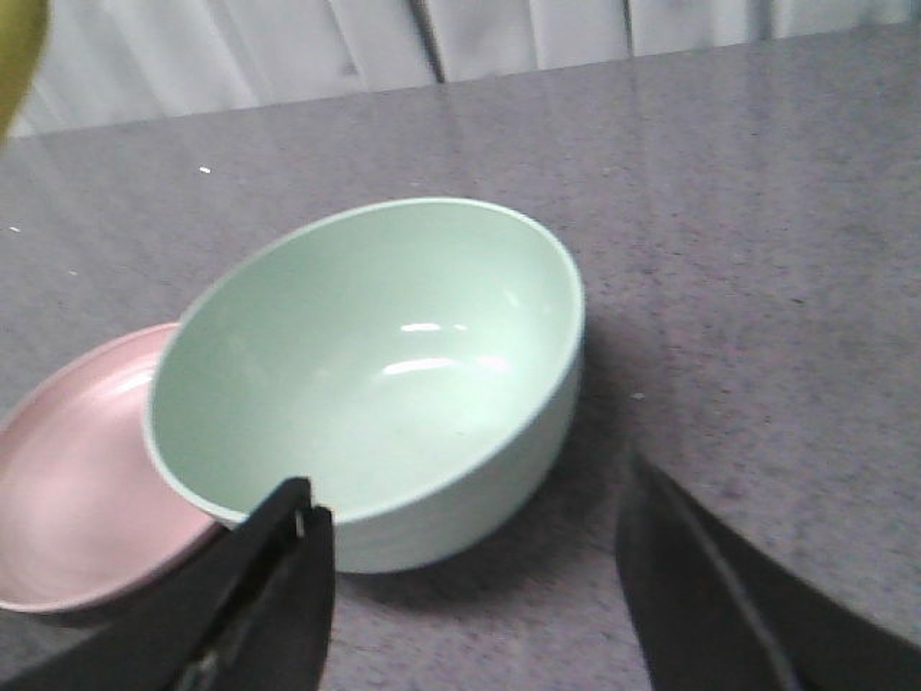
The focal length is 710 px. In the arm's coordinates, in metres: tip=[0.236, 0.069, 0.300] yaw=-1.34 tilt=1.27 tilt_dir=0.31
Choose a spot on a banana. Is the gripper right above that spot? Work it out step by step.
Banana: at (30, 28)
Spot straight below the gripper: below the picture
Gap right in the picture ~ -0.144 m
Gap up in the picture ~ 0.201 m
Picture right, in the arm's axes = (cos(yaw), sin(yaw)) = (cos(-1.34), sin(-1.34)) = (0.229, -0.973)
Picture up, in the arm's axes = (-sin(yaw), cos(yaw)) = (0.973, 0.229)
Move = gap right * picture right + gap up * picture up = -0.144 * (0.229, -0.973) + 0.201 * (0.973, 0.229) = (0.163, 0.186) m
Goal = tip + move = (0.236, 0.069) + (0.163, 0.186) = (0.399, 0.255) m
Length of the move = sqrt(0.163**2 + 0.186**2) = 0.247 m
Lined up (within 0.02 m)? 0.247 >= 0.02, so no
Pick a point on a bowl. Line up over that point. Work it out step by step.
Bowl: at (389, 356)
Spot straight below the gripper: below the picture
Gap right in the picture ~ -0.088 m
Gap up in the picture ~ 0.238 m
Picture right, in the arm's axes = (cos(yaw), sin(yaw)) = (cos(-1.34), sin(-1.34)) = (0.229, -0.973)
Picture up, in the arm's axes = (-sin(yaw), cos(yaw)) = (0.973, 0.229)
Move = gap right * picture right + gap up * picture up = -0.088 * (0.229, -0.973) + 0.238 * (0.973, 0.229) = (0.211, 0.140) m
Goal = tip + move = (0.236, 0.069) + (0.211, 0.140) = (0.447, 0.209) m
Length of the move = sqrt(0.211**2 + 0.140**2) = 0.253 m
Lined up already (within 0.02 m)? 0.253 >= 0.02, so no
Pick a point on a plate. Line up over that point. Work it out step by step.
Plate: at (94, 526)
Spot straight below the gripper: below the picture
Gap right in the picture ~ -0.262 m
Gap up in the picture ~ 0.173 m
Picture right, in the arm's axes = (cos(yaw), sin(yaw)) = (cos(-1.34), sin(-1.34)) = (0.229, -0.973)
Picture up, in the arm's axes = (-sin(yaw), cos(yaw)) = (0.973, 0.229)
Move = gap right * picture right + gap up * picture up = -0.262 * (0.229, -0.973) + 0.173 * (0.973, 0.229) = (0.108, 0.295) m
Goal = tip + move = (0.236, 0.069) + (0.108, 0.295) = (0.344, 0.364) m
Length of the move = sqrt(0.108**2 + 0.295**2) = 0.314 m
Lined up already (within 0.02 m)? 0.314 >= 0.02, so no
